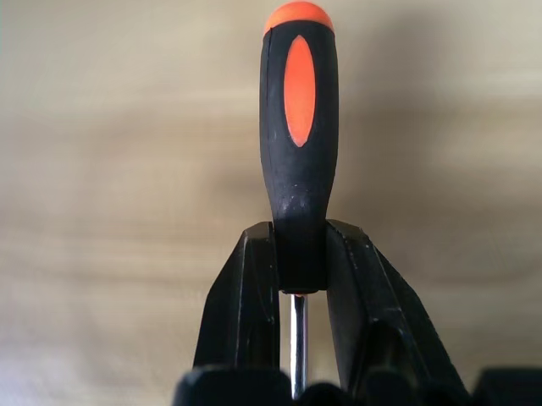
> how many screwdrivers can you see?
just one
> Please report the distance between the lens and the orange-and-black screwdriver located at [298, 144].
The orange-and-black screwdriver located at [298, 144] sits about 8.8 centimetres away.
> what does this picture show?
a black gripper is holding a screwdriver by its black and orange handle above a blurry, light wood-like surface.
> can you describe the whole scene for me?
two black gripper fingers come up from the bottom edge and hold a screwdriver between them. its handle is black with orange accents, and part of the shiny metal shaft shows below it. the background is a blurry, light brown surface that looks like wood, with soft shadows on it.
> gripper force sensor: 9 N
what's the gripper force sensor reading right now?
the gripper force sensor reads 9 N.
